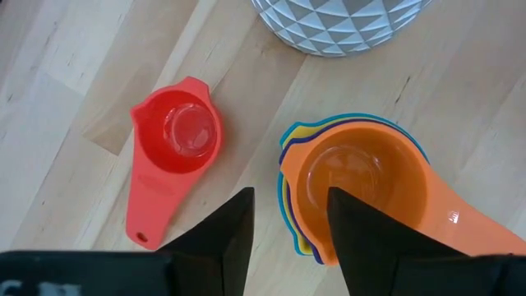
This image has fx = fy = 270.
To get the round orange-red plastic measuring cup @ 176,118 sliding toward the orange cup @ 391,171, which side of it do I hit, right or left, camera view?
left
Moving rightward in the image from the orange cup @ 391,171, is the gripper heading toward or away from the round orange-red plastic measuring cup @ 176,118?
away from
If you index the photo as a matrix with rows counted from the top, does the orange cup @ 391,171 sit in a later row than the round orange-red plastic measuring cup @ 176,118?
yes
